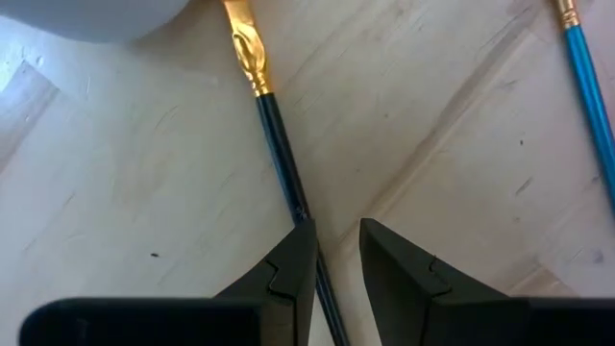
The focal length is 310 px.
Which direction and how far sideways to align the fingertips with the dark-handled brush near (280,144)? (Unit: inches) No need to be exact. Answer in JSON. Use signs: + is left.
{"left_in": 1}
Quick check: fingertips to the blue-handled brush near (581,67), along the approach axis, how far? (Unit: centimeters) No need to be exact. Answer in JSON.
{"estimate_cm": 2}
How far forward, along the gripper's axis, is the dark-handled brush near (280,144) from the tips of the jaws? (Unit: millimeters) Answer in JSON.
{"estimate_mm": 24}
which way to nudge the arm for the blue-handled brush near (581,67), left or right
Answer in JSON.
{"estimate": "right"}
